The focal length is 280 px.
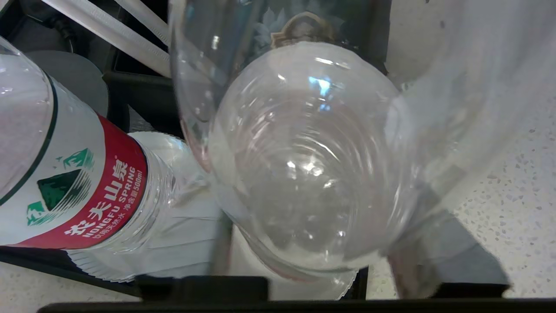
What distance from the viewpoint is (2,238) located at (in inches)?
3.77
